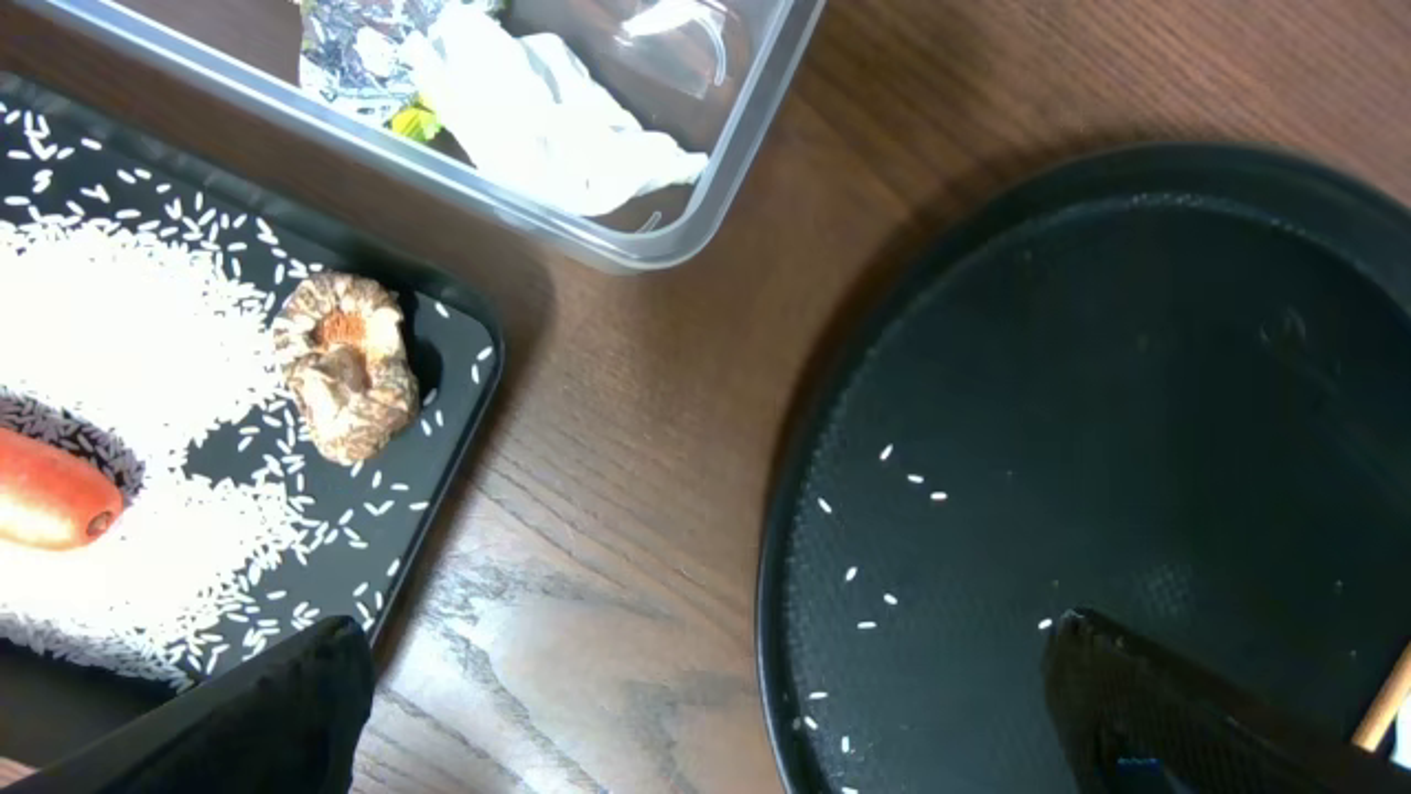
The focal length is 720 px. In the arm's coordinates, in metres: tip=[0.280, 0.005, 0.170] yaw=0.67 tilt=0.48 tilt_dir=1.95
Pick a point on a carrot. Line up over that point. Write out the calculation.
Carrot: pixel (60, 503)
Where the gripper would land: (639, 486)
Gap right in the picture ≈ -0.189 m
Gap up in the picture ≈ -0.002 m
Picture right, in the arm's axes = (cos(yaw), sin(yaw)) = (cos(0.67), sin(0.67)) = (0.784, 0.621)
Picture up, in the arm's axes = (-sin(yaw), cos(yaw)) = (-0.621, 0.784)
Move = gap right × picture right + gap up × picture up = -0.189 × (0.784, 0.621) + (-0.002) × (-0.621, 0.784) = (-0.147, -0.119) m
New position = tip + move = (0.280, 0.005) + (-0.147, -0.119) = (0.133, -0.114) m
Length of the move = √((-0.147)² + (-0.119)²) = 0.189 m
Already lined up (within 0.02 m)? 0.189 ≥ 0.02, so no
